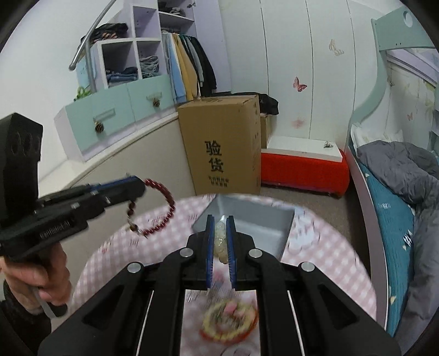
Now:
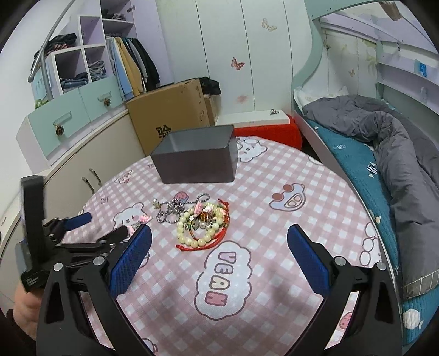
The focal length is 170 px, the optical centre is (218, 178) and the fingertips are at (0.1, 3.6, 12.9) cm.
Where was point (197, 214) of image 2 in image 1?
[227, 312]
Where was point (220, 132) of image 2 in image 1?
[278, 214]
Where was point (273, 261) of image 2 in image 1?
out of view
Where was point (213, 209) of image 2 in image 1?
[244, 313]
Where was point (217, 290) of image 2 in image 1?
out of view
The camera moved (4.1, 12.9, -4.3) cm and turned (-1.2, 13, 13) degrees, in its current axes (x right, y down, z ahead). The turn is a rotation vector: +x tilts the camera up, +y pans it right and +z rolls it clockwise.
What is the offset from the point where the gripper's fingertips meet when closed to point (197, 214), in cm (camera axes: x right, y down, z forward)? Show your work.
Same point in image 1: (227, 312)
Lens distortion: too large to triangulate
Estimated depth: about 23.1 cm
Right of the camera = (x - centre x) * depth / focal length = (197 - 218) * 23.1 / 170 = -2.9 cm
Down from the camera = (y - centre y) * depth / focal length = (214 - 178) * 23.1 / 170 = 4.9 cm
Offset = (right, down, depth) - fingertips = (-2.9, 4.9, 23.1) - (0.1, 3.6, 12.9) = (-3.0, 1.3, 10.2) cm
Between the fingers? no
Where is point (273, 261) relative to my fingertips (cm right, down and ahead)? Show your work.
Same point in image 1: out of view, so can't triangulate
Estimated depth: about 16.9 cm
Right of the camera: about 6.2 cm
Down from the camera: about 9.4 cm
Offset = (right, down, depth) - fingertips = (6.2, 9.4, 16.9) - (0.1, 3.6, 12.9) = (6.1, 5.8, 4.0) cm
Between the fingers? no
